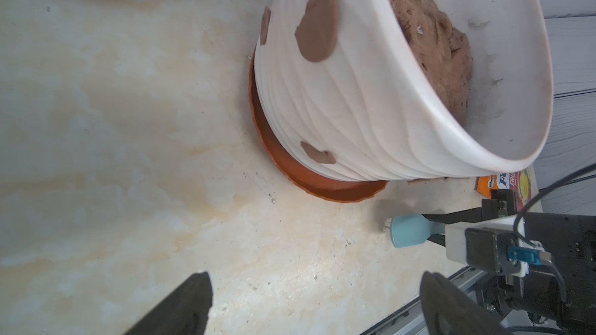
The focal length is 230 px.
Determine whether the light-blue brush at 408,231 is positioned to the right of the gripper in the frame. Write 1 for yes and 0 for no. 1
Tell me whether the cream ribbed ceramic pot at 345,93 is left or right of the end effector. The answer is right.
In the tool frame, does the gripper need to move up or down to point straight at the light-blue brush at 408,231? Shift down.
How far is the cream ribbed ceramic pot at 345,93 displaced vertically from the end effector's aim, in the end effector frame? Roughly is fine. 6 cm up relative to the gripper axis.
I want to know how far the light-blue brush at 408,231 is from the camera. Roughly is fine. Roughly 29 cm.
